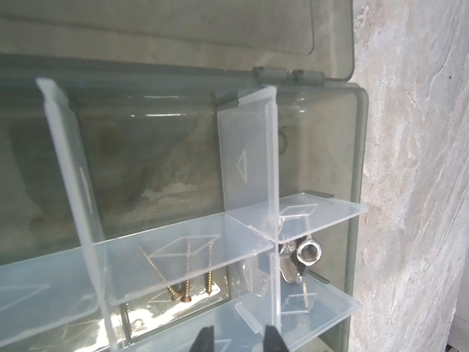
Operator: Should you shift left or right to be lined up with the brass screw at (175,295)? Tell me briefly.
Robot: Left, as far as I can tell.
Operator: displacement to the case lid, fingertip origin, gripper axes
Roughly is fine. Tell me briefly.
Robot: Move 0 centimeters to the right, 12 centimeters up and 11 centimeters forward.
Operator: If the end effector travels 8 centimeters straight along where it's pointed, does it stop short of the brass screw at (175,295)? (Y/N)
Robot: N
